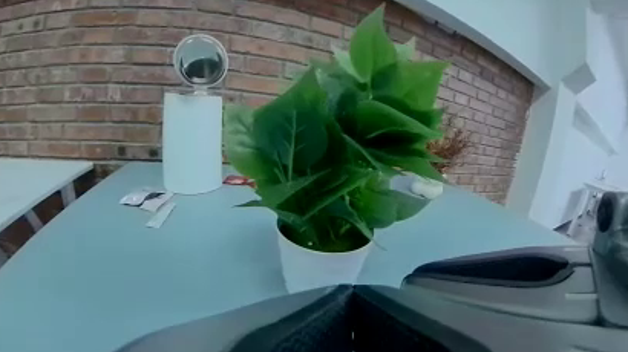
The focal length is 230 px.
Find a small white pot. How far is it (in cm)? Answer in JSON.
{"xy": [308, 270], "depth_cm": 21.0}
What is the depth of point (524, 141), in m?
1.35
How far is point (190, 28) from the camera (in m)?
0.52
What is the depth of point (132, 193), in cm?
37.1
